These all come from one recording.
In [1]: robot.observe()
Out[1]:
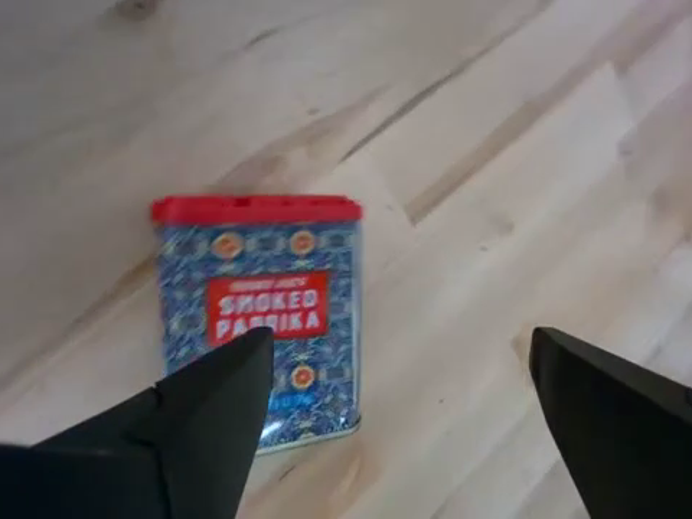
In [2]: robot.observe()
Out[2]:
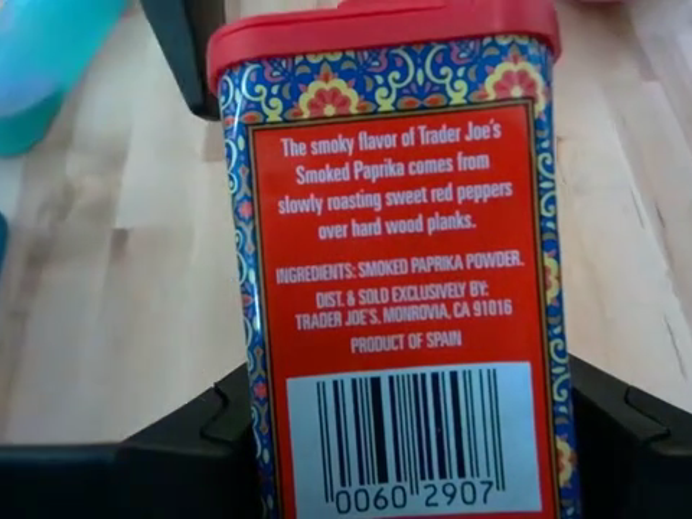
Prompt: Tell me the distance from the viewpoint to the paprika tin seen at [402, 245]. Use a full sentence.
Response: The distance from the camera to the paprika tin seen at [402, 245] is 59 mm.

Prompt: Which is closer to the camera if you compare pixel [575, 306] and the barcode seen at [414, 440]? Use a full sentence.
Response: Looking at pixel [575, 306] and the barcode seen at [414, 440], the camera sits closer to the barcode seen at [414, 440].

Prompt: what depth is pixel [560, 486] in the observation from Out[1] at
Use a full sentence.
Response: The depth of pixel [560, 486] in the observation from Out[1] is 279 mm.

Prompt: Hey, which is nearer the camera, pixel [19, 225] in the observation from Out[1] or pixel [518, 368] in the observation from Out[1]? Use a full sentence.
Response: Pixel [19, 225] in the observation from Out[1] and pixel [518, 368] in the observation from Out[1] differ in depth, and the closer of them is pixel [19, 225] in the observation from Out[1].

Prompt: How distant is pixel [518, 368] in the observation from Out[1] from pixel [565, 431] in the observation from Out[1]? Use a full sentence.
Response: A string stretched from pixel [565, 431] in the observation from Out[1] to pixel [518, 368] in the observation from Out[1] would measure 172 mm.

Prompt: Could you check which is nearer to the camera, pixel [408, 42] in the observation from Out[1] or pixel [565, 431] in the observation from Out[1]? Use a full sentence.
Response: Between pixel [565, 431] in the observation from Out[1] and pixel [408, 42] in the observation from Out[1], the nearer to the camera turns out to be pixel [565, 431] in the observation from Out[1].

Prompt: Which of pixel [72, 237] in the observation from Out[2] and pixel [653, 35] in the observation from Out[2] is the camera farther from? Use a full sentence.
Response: Comparing how far pixel [72, 237] in the observation from Out[2] and pixel [653, 35] in the observation from Out[2] are from the camera, the farther is pixel [653, 35] in the observation from Out[2].

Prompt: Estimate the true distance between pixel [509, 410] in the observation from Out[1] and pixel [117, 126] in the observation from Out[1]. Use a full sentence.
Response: Going straight from pixel [509, 410] in the observation from Out[1] to pixel [117, 126] in the observation from Out[1] covers 231 mm.

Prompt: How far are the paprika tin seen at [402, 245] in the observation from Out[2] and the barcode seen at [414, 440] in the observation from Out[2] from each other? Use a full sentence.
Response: The real-world distance between the paprika tin seen at [402, 245] in the observation from Out[2] and the barcode seen at [414, 440] in the observation from Out[2] is approximately 25 mm.

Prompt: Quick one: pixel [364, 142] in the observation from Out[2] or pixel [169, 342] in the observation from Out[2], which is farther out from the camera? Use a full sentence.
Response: Of pixel [169, 342] in the observation from Out[2] and pixel [364, 142] in the observation from Out[2], the one sitting further away is pixel [169, 342] in the observation from Out[2].

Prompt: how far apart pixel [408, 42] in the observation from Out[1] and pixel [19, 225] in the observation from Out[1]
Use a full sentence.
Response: The Euclidean distance from pixel [408, 42] in the observation from Out[1] to pixel [19, 225] in the observation from Out[1] measures 165 mm.

